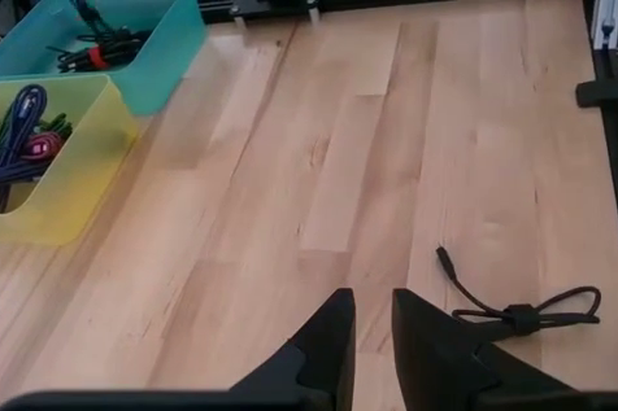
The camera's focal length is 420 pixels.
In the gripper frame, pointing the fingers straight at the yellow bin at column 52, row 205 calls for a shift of 27.4 cm left and 4.8 cm down.
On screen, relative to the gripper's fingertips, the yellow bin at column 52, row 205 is higher.
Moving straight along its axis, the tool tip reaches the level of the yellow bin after 27.5 cm.
